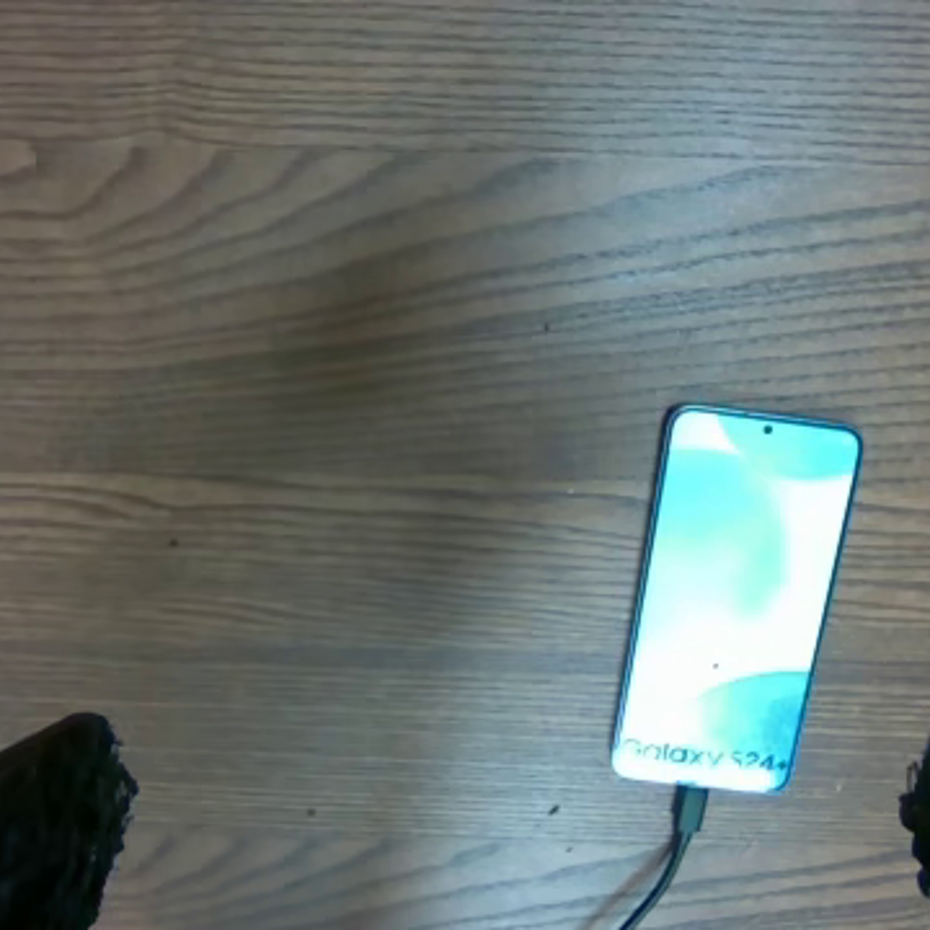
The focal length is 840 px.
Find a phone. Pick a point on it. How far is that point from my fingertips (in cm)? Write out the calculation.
Where the fingertips would meet: pixel (525, 763), depth: about 9.5 cm
Phone: pixel (758, 468), depth: about 31.9 cm
Forward = object depth - fingertip depth = 31.9 - 9.5 = 22.4 cm
Right of the fingertips: about 8.6 cm
Down from the fingertips: about -3.3 cm
Total distance = sqrt(forward^2 + right^2 + down^2) = sqrt(22.4^2 + 8.6^2 + (-3.3)^2) = 24.2 cm
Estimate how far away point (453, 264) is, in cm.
31.0
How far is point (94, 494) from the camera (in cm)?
32.8
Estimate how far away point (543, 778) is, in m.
0.359
